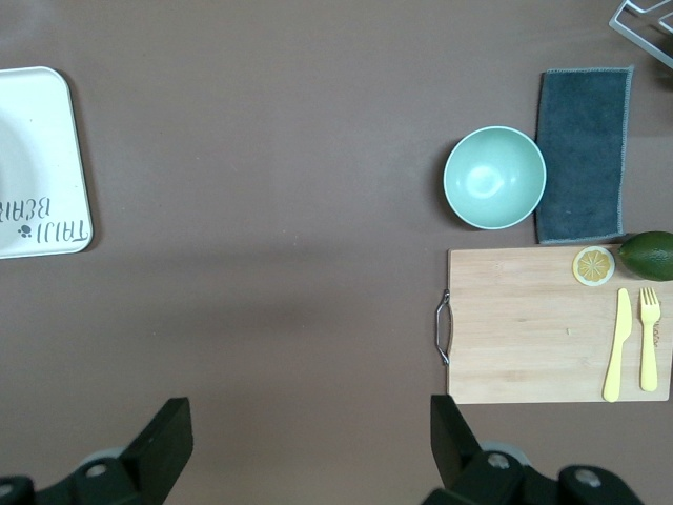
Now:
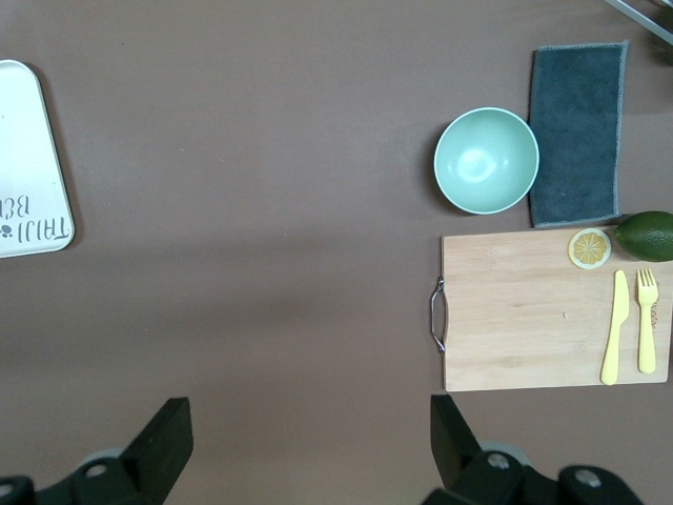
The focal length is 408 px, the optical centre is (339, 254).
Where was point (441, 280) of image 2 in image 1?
[446, 293]
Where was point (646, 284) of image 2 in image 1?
[648, 303]
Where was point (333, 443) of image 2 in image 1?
[336, 451]
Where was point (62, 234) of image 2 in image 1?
[80, 236]
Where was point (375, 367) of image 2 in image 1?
[380, 377]
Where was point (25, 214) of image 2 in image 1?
[46, 215]
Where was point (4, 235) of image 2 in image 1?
[23, 235]
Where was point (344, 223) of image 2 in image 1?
[354, 234]
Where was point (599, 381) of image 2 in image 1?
[601, 397]
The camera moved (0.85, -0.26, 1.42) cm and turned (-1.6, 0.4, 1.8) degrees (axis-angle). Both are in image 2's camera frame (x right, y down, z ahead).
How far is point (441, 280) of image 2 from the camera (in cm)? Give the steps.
Match in image 1: (446, 293)
Lens distortion: small
Corrected for the turn = (446, 293) rotated by (1.6, -0.4, -1.8) degrees = (444, 278)
Disparity in x = 444 - 441 = 3 px, too small to triangulate
Depth ≈ 58.5 cm
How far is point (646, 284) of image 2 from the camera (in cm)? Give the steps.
Match in image 1: (648, 303)
Lens distortion: small
Corrected for the turn = (648, 303) rotated by (1.6, -0.4, -1.8) degrees = (644, 282)
Disparity in x = 644 - 646 = -2 px, too small to triangulate
Depth ≈ 57.0 cm
